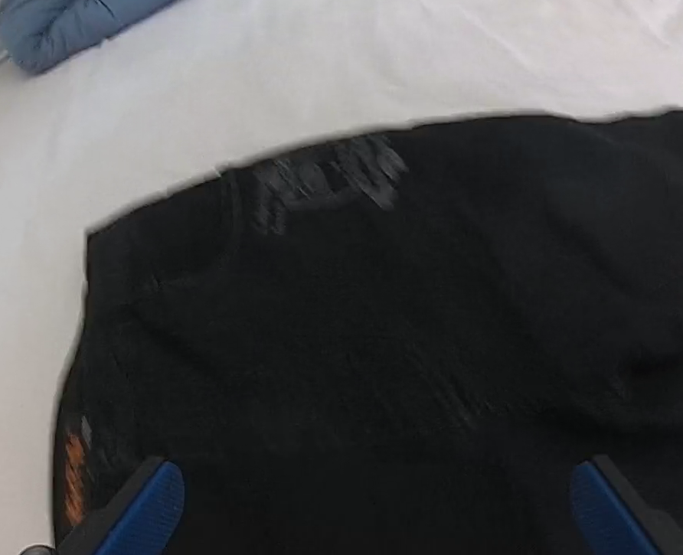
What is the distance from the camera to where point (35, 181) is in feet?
1.522

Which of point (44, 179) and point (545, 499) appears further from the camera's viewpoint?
point (44, 179)

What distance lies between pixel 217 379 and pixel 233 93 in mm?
344

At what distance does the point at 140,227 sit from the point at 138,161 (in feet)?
0.528

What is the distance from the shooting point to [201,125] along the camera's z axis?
0.442 metres

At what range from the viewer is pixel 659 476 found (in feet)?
0.574

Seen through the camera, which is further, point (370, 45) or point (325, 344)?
point (370, 45)

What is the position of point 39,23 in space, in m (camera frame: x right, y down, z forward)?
(-0.580, -0.494, 0.668)

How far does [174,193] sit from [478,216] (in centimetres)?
20.7

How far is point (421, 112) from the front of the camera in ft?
1.283

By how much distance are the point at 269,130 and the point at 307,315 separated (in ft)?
0.752

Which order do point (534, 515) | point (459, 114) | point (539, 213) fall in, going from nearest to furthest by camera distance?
1. point (534, 515)
2. point (539, 213)
3. point (459, 114)

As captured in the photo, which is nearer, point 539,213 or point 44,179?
point 539,213

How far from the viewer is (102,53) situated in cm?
65.7

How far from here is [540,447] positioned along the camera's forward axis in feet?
0.646

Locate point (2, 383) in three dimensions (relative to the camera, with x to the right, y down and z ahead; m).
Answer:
(-0.279, 0.079, 0.306)

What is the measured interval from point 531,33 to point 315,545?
1.770ft

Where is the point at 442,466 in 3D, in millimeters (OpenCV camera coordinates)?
(46, 86, 200)

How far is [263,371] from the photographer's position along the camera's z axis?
23.6 centimetres

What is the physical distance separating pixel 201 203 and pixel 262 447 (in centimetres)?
17.1

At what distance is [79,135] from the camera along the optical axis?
1.635 feet

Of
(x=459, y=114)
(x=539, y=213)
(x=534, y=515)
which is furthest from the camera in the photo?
(x=459, y=114)

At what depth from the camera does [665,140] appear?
0.285m
